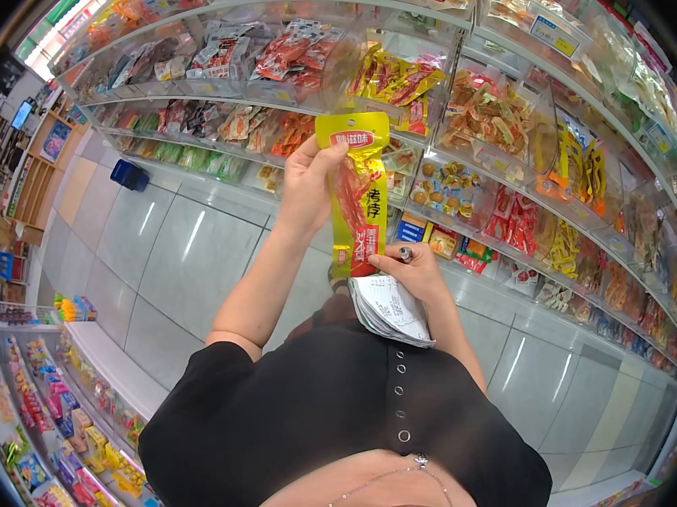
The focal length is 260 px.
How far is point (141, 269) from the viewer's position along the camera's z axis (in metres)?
1.402

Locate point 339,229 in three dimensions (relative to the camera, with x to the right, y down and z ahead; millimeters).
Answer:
(2, -32, 346)

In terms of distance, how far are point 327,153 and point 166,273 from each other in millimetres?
1562

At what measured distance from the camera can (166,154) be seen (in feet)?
3.746

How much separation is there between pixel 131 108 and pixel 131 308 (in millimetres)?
1287

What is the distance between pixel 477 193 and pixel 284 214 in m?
0.783

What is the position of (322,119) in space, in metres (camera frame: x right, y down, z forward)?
(-0.016, -0.141, 0.249)

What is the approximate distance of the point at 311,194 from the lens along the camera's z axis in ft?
0.885

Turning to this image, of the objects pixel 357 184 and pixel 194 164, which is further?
pixel 194 164

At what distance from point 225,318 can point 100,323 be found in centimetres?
198.4

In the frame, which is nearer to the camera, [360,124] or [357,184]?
[360,124]

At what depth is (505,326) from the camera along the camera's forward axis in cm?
122.3

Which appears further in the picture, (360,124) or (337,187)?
(337,187)

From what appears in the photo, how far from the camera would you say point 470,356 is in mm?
356

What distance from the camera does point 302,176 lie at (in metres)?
0.262

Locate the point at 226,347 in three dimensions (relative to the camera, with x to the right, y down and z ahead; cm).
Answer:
(-14.1, 11.7, 28.9)

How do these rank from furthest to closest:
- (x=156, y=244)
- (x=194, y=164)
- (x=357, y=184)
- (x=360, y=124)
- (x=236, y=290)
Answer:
(x=156, y=244) > (x=194, y=164) > (x=236, y=290) > (x=357, y=184) > (x=360, y=124)

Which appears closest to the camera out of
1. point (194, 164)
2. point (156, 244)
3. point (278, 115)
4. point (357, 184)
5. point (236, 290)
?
point (357, 184)

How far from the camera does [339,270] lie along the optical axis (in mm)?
400

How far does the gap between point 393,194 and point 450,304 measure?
1.625 feet

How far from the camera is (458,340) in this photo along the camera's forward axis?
35.4 centimetres

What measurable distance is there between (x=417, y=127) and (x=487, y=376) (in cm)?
137.2

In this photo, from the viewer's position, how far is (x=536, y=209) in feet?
2.288
